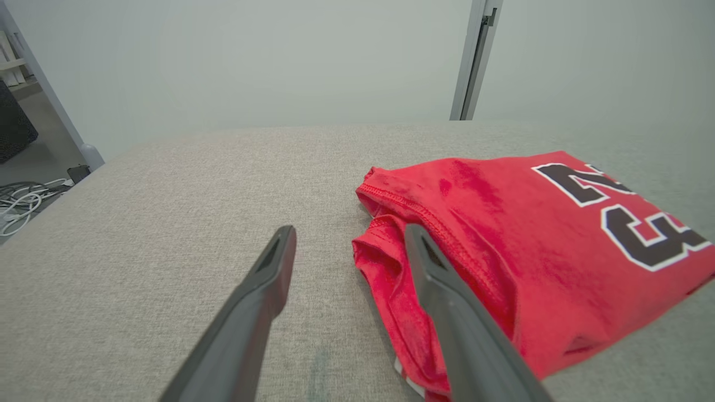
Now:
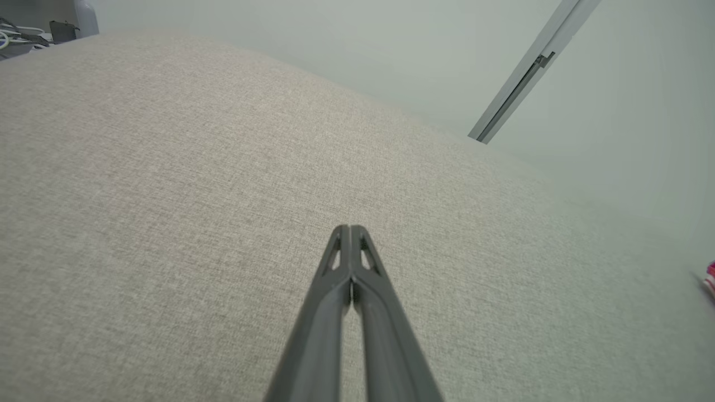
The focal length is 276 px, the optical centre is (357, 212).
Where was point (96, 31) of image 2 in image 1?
[101, 163]
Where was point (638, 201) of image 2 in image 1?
[654, 106]
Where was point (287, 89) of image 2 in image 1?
[254, 151]
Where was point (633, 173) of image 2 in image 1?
[634, 81]
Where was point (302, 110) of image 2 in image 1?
[270, 164]
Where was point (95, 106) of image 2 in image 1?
[101, 231]
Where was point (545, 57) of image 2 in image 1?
[489, 16]
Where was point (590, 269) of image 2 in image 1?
hidden
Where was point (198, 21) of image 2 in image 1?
[178, 122]
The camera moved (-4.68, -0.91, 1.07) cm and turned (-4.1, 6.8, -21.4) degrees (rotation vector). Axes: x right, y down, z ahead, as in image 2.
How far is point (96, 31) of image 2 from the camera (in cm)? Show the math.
Same point in image 1: (101, 163)
Lens distortion: too large to triangulate
Depth by eye: about 62.3 cm
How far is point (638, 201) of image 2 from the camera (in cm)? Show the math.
Same point in image 1: (654, 106)
Lens distortion: too large to triangulate
Depth by eye: about 77.7 cm
